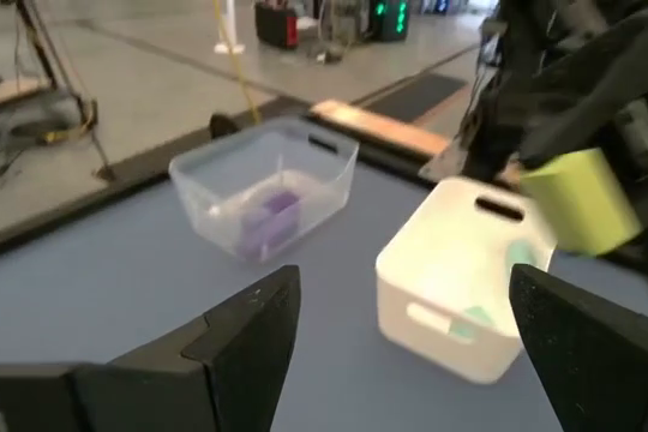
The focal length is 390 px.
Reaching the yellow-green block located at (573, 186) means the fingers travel 57 mm to the right, 22 mm up and 27 mm forward.
